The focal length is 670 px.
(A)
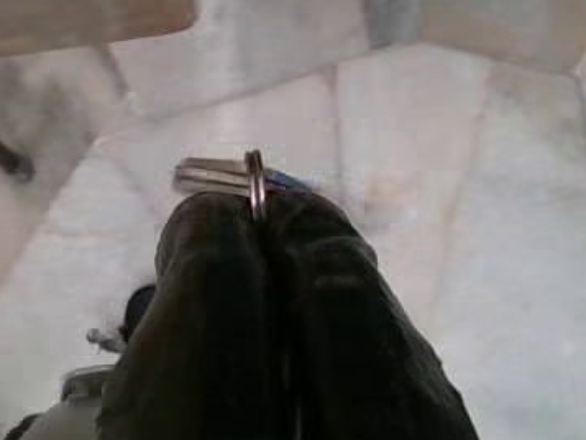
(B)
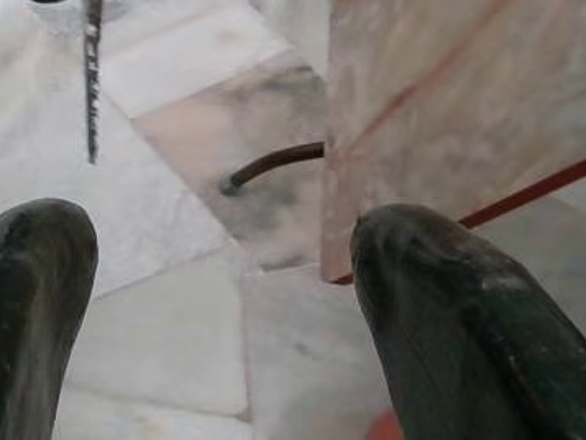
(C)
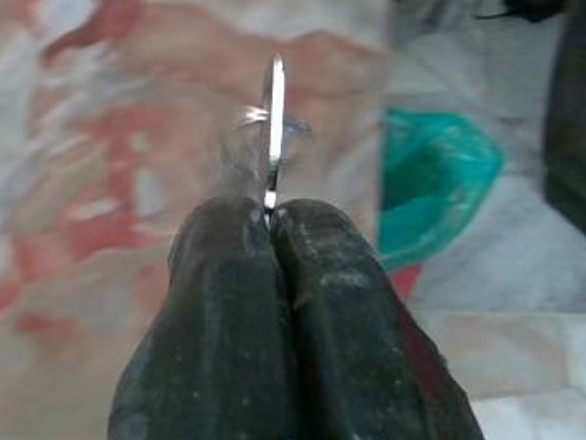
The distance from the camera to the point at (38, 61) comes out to 27.9 cm.
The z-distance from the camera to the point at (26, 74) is 28.0 cm.
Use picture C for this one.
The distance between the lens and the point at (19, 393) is 41.4 cm.
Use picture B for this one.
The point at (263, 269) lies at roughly 95.9 cm from the camera.
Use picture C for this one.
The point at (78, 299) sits 38.8 cm from the camera.
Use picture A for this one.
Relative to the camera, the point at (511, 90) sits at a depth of 68.2 cm.
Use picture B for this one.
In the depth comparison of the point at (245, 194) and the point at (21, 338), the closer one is the point at (21, 338).
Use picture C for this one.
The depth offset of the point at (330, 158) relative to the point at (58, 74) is 14.0 cm.
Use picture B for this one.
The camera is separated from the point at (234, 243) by 95.6 cm.
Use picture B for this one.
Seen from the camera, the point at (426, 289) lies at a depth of 7.9 cm.
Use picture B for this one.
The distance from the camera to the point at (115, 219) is 90.0 cm.
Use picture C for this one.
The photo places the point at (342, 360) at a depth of 6.2 cm.
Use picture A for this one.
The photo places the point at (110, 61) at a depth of 64.4 cm.
